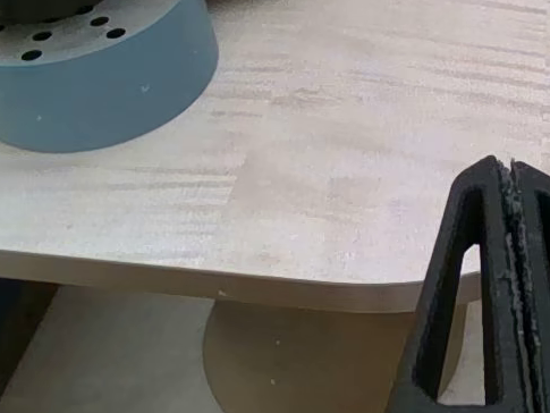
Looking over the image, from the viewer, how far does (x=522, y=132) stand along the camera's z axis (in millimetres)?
312

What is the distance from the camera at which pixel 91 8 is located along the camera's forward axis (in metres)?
0.346

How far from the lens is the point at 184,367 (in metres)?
1.092

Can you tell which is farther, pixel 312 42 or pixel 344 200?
pixel 312 42

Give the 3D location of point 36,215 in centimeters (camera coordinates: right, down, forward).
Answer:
(-9.5, 0.4, 32.9)

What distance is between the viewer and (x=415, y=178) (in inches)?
12.08

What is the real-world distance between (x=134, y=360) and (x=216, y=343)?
11.6cm

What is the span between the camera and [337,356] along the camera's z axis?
1.052m

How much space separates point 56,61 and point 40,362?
3.010 ft

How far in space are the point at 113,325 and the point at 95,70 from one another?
2.909 feet

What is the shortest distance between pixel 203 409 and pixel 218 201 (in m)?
0.778

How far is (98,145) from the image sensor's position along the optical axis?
0.349 m

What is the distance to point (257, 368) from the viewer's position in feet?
3.509

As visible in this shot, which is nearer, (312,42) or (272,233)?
(272,233)

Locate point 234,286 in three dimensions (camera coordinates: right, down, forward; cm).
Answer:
(-1.4, 3.1, 29.6)

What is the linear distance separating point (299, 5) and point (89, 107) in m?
0.135

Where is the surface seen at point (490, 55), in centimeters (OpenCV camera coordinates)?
(10.6, -7.5, 34.9)

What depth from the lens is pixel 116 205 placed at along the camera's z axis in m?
0.325

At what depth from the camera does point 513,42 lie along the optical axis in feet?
1.154

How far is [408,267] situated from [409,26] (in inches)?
6.07
